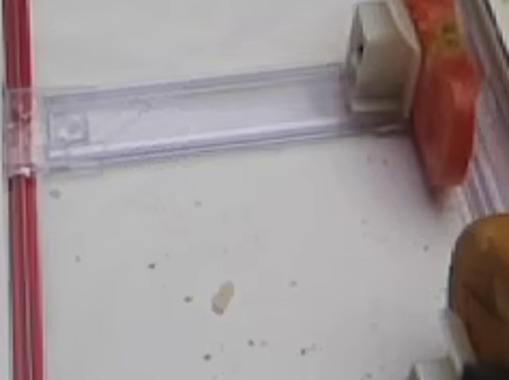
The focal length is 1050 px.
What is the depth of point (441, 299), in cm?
36.2
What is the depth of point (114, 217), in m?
0.385
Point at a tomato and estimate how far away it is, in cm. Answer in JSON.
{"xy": [449, 84], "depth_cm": 34.6}
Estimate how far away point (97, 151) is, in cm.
40.1
